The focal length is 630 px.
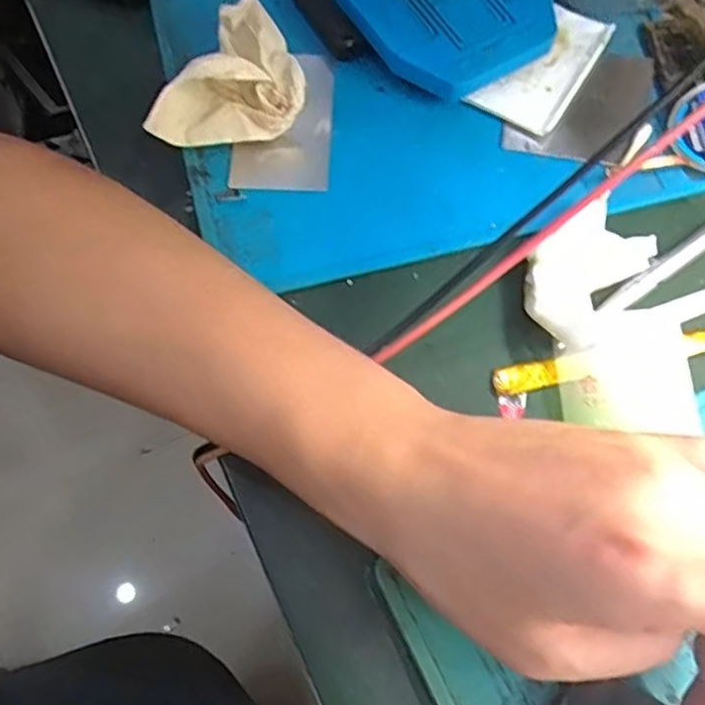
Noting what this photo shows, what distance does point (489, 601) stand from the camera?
170mm

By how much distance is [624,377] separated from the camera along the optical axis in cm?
25.4

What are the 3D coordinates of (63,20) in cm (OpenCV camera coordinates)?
(-14.8, -17.0, 33.7)

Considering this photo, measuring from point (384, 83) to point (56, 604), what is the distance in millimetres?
971

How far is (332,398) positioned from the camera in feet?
0.67

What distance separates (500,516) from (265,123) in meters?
0.21

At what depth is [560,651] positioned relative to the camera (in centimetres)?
16.8

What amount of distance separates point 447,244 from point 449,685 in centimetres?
17.8

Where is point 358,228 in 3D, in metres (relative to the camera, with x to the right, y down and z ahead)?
(0.003, -0.055, 0.286)

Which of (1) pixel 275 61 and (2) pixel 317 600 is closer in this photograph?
(2) pixel 317 600

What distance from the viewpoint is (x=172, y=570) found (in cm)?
99.4

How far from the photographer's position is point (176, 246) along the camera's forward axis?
0.789 ft

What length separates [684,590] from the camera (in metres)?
0.14

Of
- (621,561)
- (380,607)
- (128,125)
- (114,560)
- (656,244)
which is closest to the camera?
(621,561)

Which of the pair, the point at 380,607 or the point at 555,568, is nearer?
the point at 555,568

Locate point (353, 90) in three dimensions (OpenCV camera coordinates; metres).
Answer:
(0.001, -0.124, 0.309)

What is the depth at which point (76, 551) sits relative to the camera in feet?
3.29

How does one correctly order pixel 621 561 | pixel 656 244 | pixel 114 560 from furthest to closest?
pixel 114 560 → pixel 656 244 → pixel 621 561

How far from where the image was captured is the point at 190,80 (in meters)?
0.27

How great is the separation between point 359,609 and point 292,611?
2.5 centimetres

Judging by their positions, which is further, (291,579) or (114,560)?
(114,560)

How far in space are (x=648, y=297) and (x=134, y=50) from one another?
281mm
